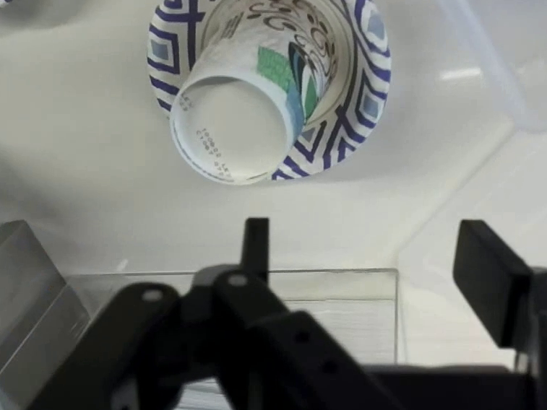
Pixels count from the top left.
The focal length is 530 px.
### Let me check the distance from the plate at (163, 50) to the paper cup at (235, 126). I need it in mm. Roughly is fine.
Approximately 101 mm.

### What's the depth of the plate at (163, 50) in this frame? I need it in mm. Roughly is fine.
Approximately 323 mm.

### closer to camera: the spot at pixel (0, 97) or the paper cup at (235, 126)?
The paper cup at (235, 126).

### From the spot at pixel (9, 113), how far is the spot at pixel (541, 346)? I need it in mm. Roughly is fine.
Approximately 426 mm.

### depth from camera for the spot at pixel (170, 138)
I need it in mm. Roughly is fine.
Approximately 404 mm.

### Which would the camera see as farther away: the spot at pixel (280, 156) or the spot at pixel (321, 343)?
The spot at pixel (280, 156).

### Please identify which of the spot at pixel (9, 113) and the spot at pixel (541, 346) is nearest the camera.
The spot at pixel (541, 346).

### Estimate depth: the spot at pixel (476, 79). I need it in mm. Roughly is fine.
Approximately 335 mm.

